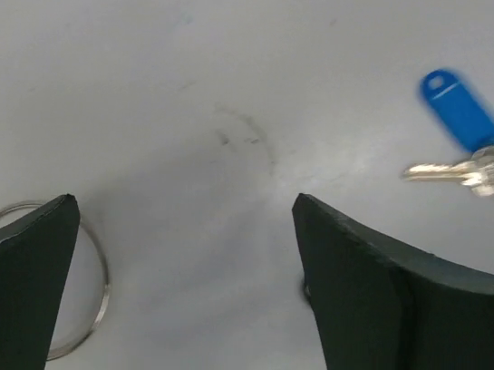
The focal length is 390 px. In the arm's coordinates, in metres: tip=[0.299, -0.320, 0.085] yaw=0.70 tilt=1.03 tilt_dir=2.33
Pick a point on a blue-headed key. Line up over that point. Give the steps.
Blue-headed key: at (469, 130)
Where the gripper would land: (199, 207)
Offset right in the picture ≈ 0.134 m
Offset up in the picture ≈ 0.038 m
Picture right, in the arm's axes = (cos(yaw), sin(yaw)) = (cos(0.70), sin(0.70)) = (0.765, 0.644)
Picture up, in the arm's axes = (-sin(yaw), cos(yaw)) = (-0.644, 0.765)
Move = offset right × picture right + offset up × picture up = 0.134 × (0.765, 0.644) + 0.038 × (-0.644, 0.765) = (0.078, 0.115) m
Target = tip + move = (0.299, -0.320) + (0.078, 0.115) = (0.377, -0.205) m
Length of the move = √(0.078² + 0.115²) = 0.139 m
Lined up before moving (within 0.02 m)? 0.139 ≥ 0.02, so no
